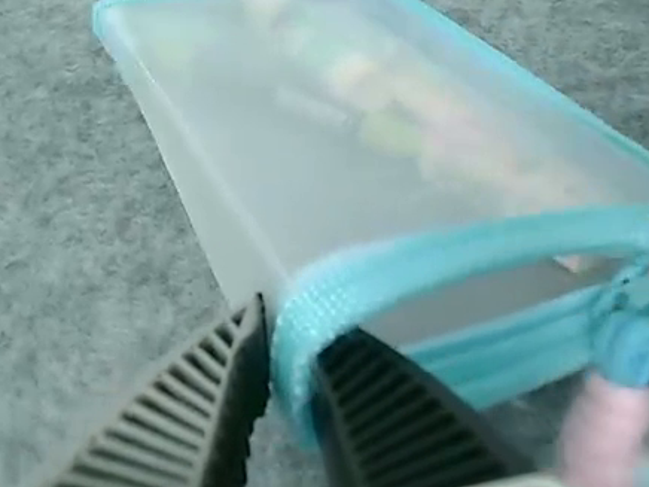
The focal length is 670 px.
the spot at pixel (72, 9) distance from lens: 0.301 m
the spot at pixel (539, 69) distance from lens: 0.267 m
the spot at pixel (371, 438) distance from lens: 0.090 m
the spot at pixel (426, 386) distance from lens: 0.099 m
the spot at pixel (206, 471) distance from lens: 0.086 m
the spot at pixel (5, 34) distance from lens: 0.295 m
